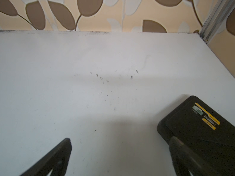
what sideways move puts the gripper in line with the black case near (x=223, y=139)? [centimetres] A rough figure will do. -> It comes to 15 centimetres to the right.
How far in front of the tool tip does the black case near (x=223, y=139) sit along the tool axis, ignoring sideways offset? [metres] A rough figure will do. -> 0.03 metres ahead.
